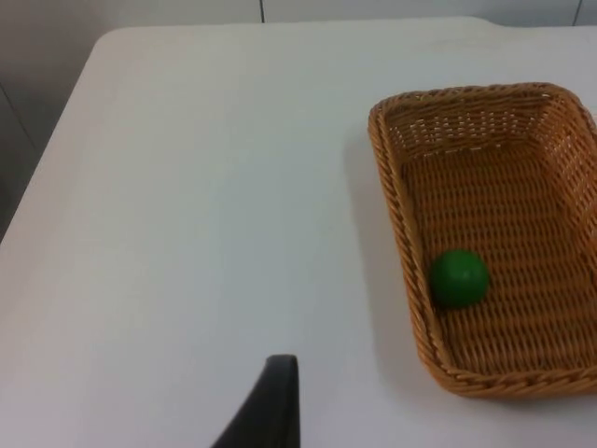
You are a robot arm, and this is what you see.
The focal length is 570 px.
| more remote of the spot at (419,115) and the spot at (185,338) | the spot at (419,115) |
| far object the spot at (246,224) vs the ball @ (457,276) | the spot at (246,224) |
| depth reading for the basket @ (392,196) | 0.47m |
